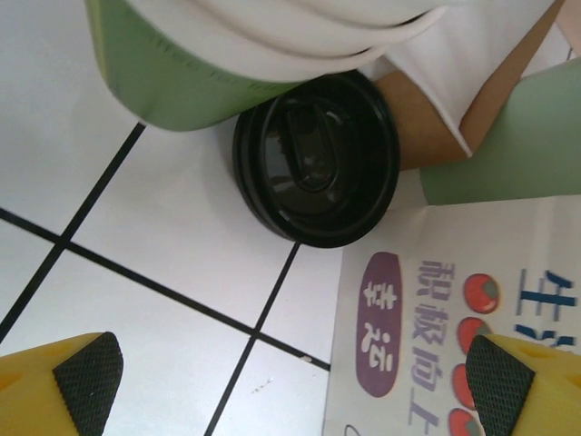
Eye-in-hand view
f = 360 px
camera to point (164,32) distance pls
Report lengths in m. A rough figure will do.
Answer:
0.08m
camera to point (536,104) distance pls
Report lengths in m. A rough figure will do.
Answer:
0.19m
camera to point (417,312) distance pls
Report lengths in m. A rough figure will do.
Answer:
0.17m
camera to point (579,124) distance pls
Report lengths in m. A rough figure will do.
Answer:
0.17m
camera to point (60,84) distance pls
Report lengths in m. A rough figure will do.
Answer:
0.15m
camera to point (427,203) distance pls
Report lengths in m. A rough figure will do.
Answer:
0.25m
